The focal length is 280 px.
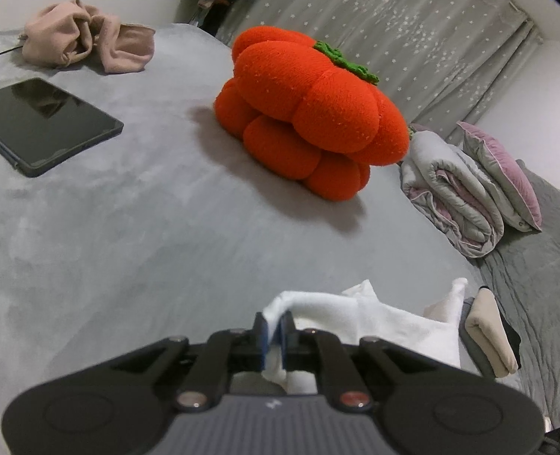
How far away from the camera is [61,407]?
0.139 ft

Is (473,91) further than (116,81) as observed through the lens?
Yes

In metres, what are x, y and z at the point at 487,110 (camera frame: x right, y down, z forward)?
(1.844, -1.092, 1.824)

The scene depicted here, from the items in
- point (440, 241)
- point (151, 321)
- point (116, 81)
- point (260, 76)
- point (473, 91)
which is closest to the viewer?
point (151, 321)

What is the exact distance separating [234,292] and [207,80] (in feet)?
2.114

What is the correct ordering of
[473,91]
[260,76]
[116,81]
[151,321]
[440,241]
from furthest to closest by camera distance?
1. [473,91]
2. [440,241]
3. [116,81]
4. [260,76]
5. [151,321]

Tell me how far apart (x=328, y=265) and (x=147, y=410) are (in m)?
0.339

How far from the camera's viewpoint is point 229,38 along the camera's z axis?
2.028 m

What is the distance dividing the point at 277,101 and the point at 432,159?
0.807 m

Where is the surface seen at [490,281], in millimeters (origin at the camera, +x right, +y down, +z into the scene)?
(886, 199, 915)

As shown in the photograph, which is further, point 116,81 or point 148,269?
point 116,81

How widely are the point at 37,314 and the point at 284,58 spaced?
401mm

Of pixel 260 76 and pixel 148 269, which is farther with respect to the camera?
pixel 260 76

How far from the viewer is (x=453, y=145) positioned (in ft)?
4.217

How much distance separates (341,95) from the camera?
0.347m

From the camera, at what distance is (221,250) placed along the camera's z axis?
284mm

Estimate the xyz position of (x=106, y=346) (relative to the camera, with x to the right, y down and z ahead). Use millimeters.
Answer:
(-120, 80, 154)

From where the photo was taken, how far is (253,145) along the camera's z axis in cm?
45.3

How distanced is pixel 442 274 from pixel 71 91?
0.929 meters

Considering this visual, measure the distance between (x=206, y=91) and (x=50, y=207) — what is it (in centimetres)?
51.6

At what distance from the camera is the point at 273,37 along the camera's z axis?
38.4cm

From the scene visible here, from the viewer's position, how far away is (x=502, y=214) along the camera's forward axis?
2.982ft

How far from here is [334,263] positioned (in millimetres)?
389
